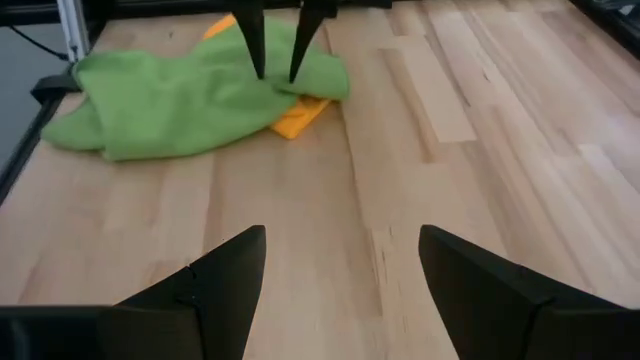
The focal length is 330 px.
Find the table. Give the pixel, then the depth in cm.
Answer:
(340, 291), 24.6 cm

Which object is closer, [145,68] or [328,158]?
[328,158]

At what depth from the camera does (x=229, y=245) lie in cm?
8.7

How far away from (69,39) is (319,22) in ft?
1.240

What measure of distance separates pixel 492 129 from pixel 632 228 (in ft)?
0.473

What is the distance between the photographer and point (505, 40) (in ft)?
1.461

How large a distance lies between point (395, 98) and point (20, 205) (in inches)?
15.41

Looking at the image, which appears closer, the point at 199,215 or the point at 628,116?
the point at 199,215

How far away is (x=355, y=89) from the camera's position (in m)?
0.387

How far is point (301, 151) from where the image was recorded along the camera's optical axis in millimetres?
330

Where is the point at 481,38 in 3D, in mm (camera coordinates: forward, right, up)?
(448, 226, 199)

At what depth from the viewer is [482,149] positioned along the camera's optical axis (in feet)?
1.076

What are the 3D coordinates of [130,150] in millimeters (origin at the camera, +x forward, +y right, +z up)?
(319, -186, 31)

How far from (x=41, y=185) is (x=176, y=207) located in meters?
0.142

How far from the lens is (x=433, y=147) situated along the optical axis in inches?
13.03

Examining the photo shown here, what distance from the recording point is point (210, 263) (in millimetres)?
75

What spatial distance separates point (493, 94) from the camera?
37.8cm

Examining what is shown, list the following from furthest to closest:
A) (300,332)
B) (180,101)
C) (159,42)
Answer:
(159,42) > (180,101) > (300,332)
